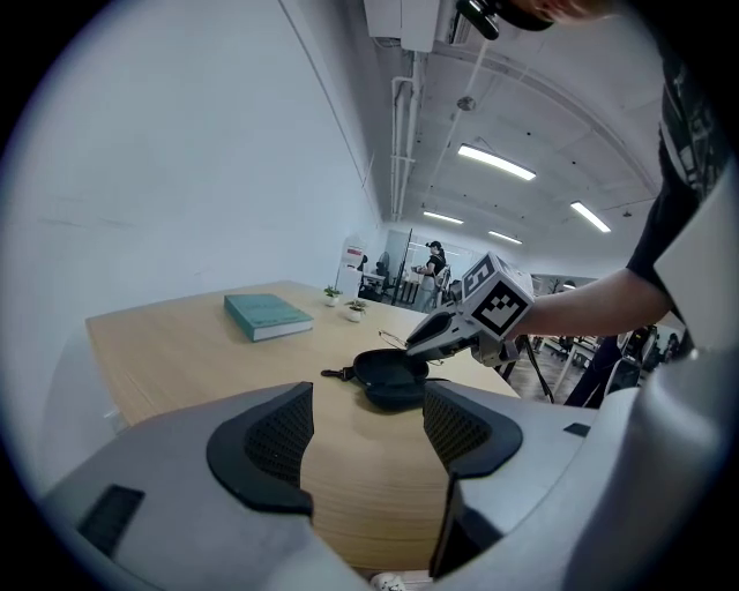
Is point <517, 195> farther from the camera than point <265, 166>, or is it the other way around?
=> Point <517, 195> is further away.
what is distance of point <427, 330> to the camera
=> I'd say 29.9 cm.
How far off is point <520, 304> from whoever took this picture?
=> Maybe 16.2 cm.
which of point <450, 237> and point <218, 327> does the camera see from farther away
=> The farther one is point <450, 237>.
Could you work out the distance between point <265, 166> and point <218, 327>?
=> I'd say 81.6 cm.
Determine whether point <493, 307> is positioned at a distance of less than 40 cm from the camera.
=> Yes
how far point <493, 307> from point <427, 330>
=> About 14.0 cm.
